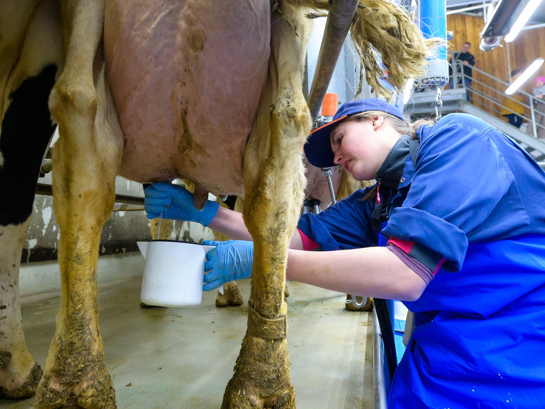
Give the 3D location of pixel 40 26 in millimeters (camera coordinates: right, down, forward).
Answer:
(-791, -609, 1369)

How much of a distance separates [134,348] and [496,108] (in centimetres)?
1502

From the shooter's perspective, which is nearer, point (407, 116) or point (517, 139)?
point (407, 116)

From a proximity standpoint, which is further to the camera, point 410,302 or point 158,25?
point 410,302

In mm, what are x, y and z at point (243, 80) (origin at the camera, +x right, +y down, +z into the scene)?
(-90, -382, 1282)

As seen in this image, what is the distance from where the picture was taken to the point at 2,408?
4.14 feet

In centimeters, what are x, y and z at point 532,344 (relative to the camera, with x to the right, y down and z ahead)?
(67, 37, 115)

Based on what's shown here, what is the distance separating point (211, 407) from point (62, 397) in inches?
20.4

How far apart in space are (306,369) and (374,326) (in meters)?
0.62

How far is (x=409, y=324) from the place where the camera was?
1523 mm

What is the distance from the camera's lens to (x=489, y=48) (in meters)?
7.65

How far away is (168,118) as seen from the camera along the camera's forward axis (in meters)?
1.30

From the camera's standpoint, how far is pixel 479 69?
14599 millimetres

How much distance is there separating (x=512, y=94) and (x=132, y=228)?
13506 mm

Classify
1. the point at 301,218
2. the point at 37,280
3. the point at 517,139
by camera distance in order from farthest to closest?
the point at 517,139 → the point at 37,280 → the point at 301,218

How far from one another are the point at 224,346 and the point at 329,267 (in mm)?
1084

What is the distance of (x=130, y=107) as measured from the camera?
1.26 metres

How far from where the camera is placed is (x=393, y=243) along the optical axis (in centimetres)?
117

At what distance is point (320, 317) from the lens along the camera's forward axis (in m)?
2.99

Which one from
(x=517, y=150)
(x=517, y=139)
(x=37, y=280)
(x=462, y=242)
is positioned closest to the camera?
(x=462, y=242)

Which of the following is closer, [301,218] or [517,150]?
[517,150]

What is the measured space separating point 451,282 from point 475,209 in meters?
0.23

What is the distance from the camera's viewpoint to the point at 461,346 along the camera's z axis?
1200 millimetres
